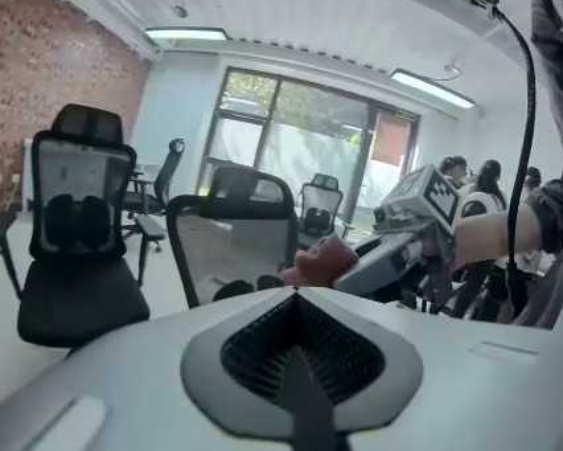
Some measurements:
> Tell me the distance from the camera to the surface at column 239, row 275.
I'd say 65cm.
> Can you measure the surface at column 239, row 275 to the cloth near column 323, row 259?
Estimated: 50cm.
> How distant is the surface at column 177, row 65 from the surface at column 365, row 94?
The distance is about 336cm.
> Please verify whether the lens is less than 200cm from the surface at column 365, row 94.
No
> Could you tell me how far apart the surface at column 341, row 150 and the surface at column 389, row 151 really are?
Roughly 85cm in a straight line.
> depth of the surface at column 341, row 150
Maybe 306cm.
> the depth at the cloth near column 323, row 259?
Depth: 19cm.
